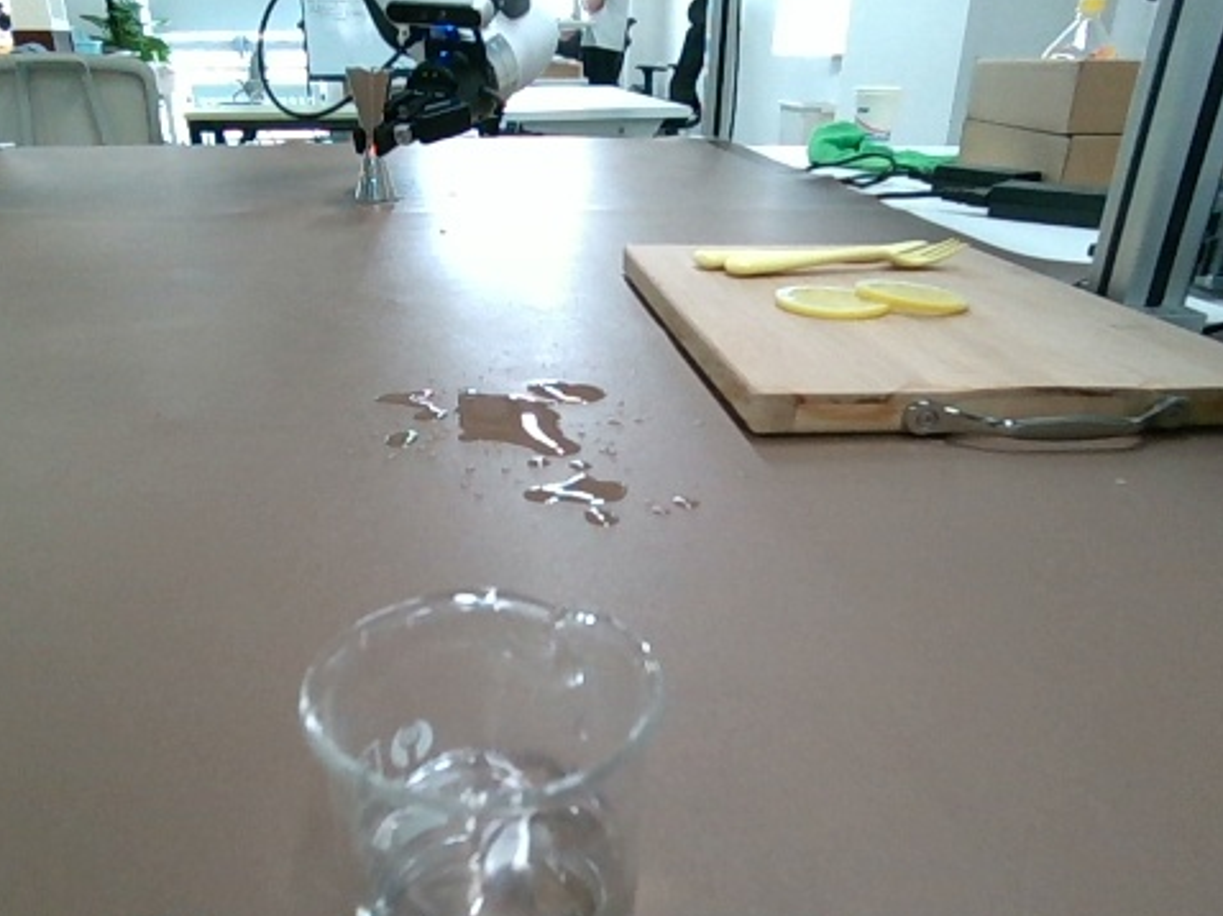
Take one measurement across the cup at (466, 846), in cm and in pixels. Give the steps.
Real size ≈ 5.4 cm
Edges: (348, 833), (633, 866)
Size in the image = √((633 - 348)² + (866 - 833)²) = 287 px
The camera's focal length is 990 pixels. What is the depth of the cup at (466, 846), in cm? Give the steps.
Distance = focal length · real size / size in the image = 990 · 5.4 / 287 = 18.6 cm
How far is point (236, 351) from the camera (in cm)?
49.9
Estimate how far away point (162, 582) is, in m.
0.283
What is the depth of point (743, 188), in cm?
109.5
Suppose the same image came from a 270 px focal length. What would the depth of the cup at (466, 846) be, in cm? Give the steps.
Distance = focal length · real size / size in the image = 270 · 5.4 / 287 = 5.1 cm
